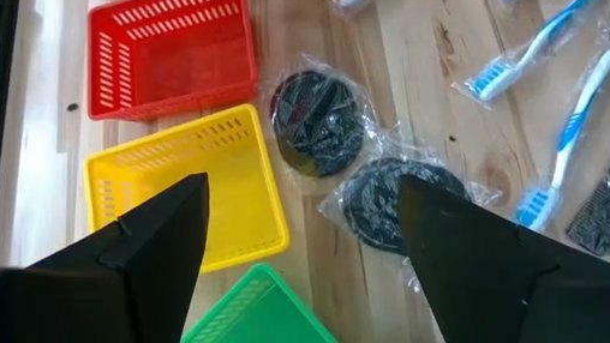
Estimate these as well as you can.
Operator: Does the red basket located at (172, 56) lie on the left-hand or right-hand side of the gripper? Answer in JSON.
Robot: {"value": "left"}
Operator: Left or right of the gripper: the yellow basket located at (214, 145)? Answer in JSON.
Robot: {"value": "left"}
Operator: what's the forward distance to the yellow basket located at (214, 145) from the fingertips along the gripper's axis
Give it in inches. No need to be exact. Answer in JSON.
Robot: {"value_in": 9}
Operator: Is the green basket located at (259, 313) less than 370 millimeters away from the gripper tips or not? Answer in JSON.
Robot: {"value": true}
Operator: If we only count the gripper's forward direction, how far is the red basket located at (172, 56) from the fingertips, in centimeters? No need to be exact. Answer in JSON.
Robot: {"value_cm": 30}
